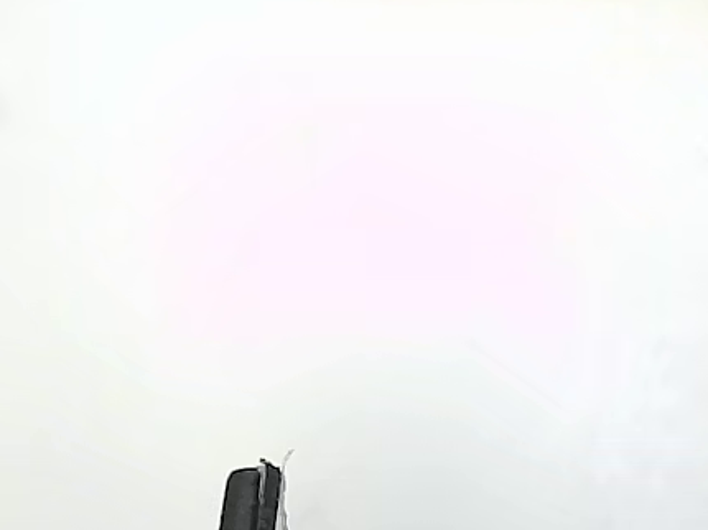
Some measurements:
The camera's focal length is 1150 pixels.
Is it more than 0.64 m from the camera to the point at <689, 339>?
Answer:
No
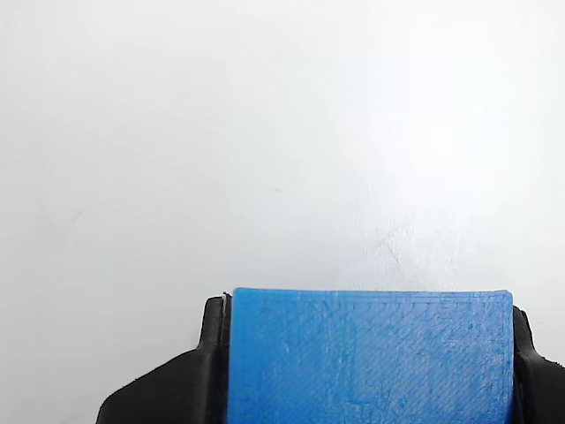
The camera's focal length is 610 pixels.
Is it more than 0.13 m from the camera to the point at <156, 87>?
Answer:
Yes
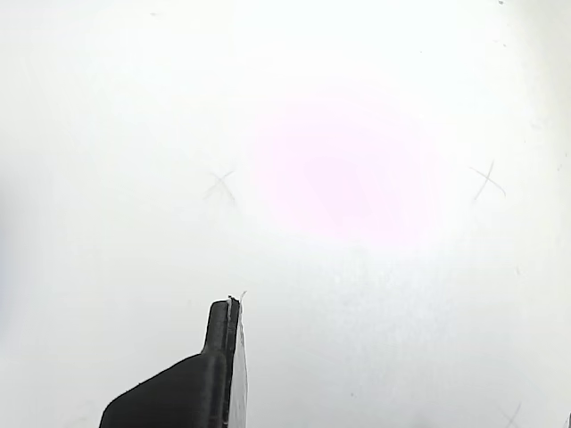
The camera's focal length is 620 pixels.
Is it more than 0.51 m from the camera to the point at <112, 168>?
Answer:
No
